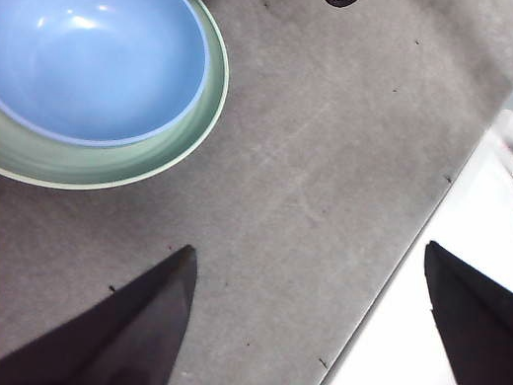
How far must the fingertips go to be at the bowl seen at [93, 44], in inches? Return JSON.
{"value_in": 10.8}

